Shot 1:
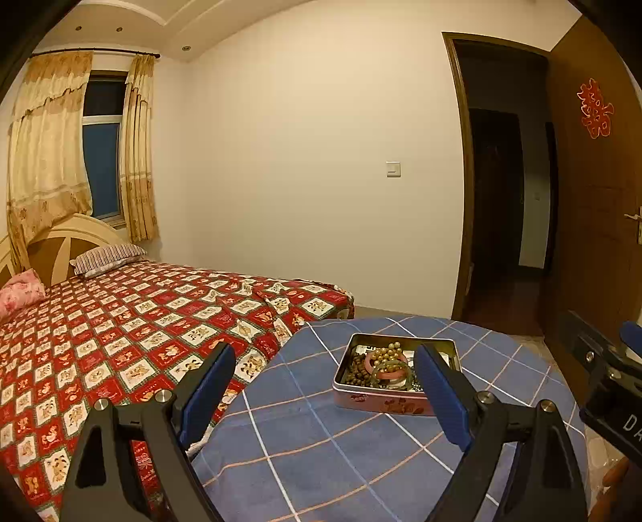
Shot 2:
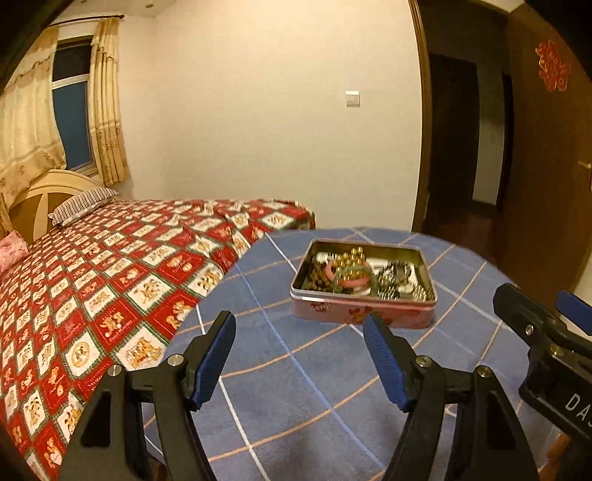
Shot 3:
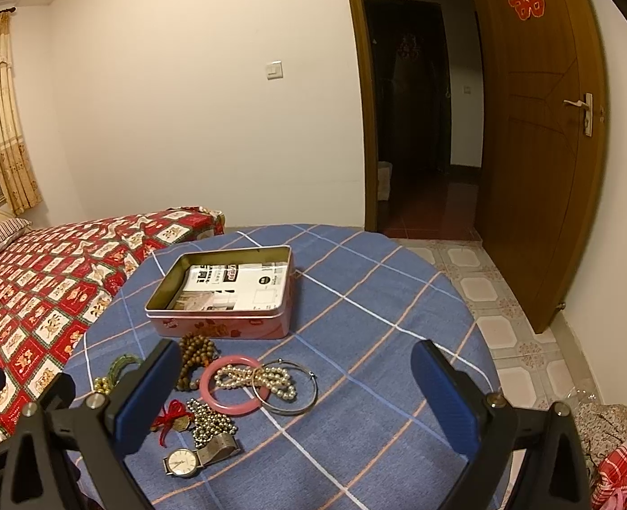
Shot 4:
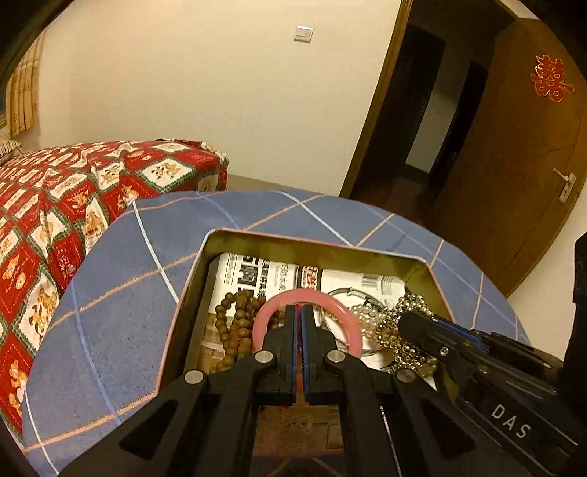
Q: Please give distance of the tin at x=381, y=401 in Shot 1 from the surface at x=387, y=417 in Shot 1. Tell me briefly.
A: 2.9 cm or so.
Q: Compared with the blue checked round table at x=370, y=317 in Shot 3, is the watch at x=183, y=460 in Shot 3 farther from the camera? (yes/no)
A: no
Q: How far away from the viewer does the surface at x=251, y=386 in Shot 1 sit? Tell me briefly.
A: Around 37.4 cm.
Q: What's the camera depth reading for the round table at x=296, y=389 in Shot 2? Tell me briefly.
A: That's 21.6 cm.
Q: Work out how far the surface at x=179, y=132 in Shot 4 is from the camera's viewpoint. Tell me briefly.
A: Depth: 112.5 cm.
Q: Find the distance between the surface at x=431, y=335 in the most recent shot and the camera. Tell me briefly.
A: Its depth is about 10.0 cm.
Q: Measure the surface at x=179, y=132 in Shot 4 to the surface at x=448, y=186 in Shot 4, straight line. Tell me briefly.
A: Looks like 191.1 cm.
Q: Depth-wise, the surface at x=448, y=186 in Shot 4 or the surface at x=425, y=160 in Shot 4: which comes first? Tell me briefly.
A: It looks like the surface at x=448, y=186 in Shot 4 is nearer.
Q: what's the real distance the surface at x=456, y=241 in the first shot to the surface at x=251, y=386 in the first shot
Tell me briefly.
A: About 140.7 cm apart.
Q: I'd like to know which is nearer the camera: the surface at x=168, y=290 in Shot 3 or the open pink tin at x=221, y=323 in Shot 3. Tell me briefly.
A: The open pink tin at x=221, y=323 in Shot 3, by the look of it.
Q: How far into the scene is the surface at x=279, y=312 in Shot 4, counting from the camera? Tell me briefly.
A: 15.6 cm or so.
